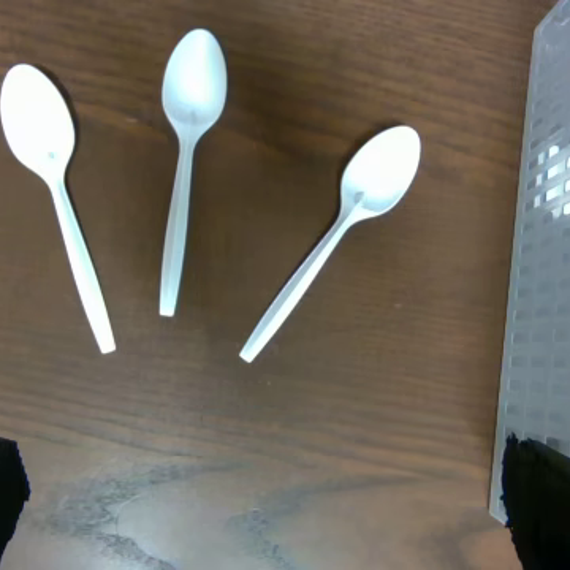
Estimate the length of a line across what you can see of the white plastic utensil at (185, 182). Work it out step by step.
True size ≈ 16.7 cm
Opposite edges: (174, 313), (199, 29)
Size in pixels = √((199 - 174)² + (313 - 29)²) = 285 px
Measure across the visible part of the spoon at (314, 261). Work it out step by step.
True size ≈ 16.9 cm
Opposite edges: (243, 357), (413, 130)
Size in pixels = √((413 - 243)² + (357 - 130)²) = 284 px
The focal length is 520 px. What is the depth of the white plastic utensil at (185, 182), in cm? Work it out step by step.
Depth = focal length · true size / size in pixels = 520 · 16.7 / 285 = 30.5 cm
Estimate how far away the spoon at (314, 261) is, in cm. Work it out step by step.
Depth = focal length · true size / size in pixels = 520 · 16.9 / 284 = 30.9 cm
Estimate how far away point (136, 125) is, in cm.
30.7
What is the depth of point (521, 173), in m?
0.33
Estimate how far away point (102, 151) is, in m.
0.30
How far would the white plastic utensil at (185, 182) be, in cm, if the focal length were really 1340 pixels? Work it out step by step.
Depth = focal length · true size / size in pixels = 1340 · 16.7 / 285 = 78.5 cm
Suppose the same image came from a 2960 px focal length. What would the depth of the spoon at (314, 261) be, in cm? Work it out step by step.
Depth = focal length · true size / size in pixels = 2960 · 16.9 / 284 = 176.1 cm
